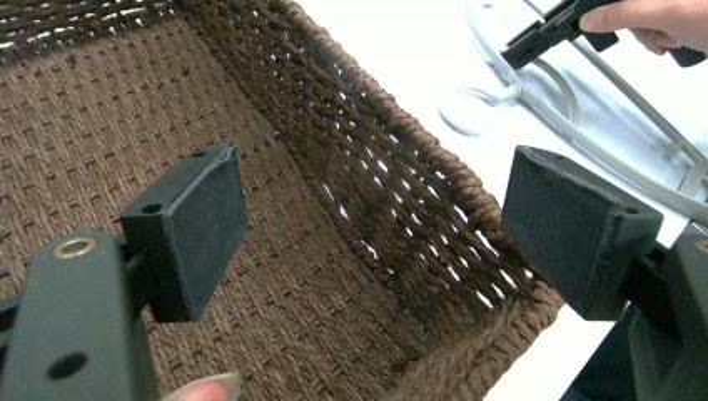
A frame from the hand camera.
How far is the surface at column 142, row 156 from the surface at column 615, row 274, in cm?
27.5 cm
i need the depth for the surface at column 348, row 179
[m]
0.215 m
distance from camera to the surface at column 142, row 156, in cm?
25.4 cm
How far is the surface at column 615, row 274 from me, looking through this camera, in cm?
7.5 cm
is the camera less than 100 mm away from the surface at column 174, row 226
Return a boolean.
true
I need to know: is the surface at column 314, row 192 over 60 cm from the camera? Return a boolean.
false
